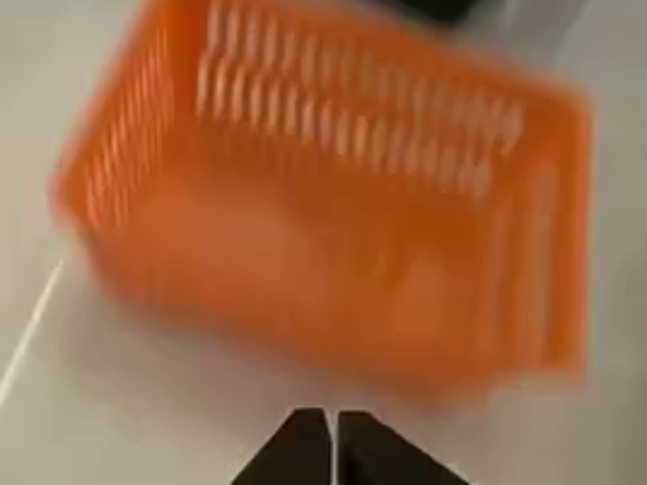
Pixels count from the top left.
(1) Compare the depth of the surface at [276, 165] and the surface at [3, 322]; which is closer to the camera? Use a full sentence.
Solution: Out of the surface at [276, 165] and the surface at [3, 322], closest to the camera is the surface at [3, 322].
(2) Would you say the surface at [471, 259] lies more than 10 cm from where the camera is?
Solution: Yes.
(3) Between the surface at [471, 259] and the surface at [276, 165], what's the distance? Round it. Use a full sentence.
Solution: The 3D distance between the surface at [471, 259] and the surface at [276, 165] comes to 8 cm.
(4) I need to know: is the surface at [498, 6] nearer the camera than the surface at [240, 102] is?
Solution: No.
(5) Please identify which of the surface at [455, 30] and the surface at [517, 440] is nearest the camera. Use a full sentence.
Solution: Of the surface at [455, 30] and the surface at [517, 440], the camera is closer to the surface at [517, 440].
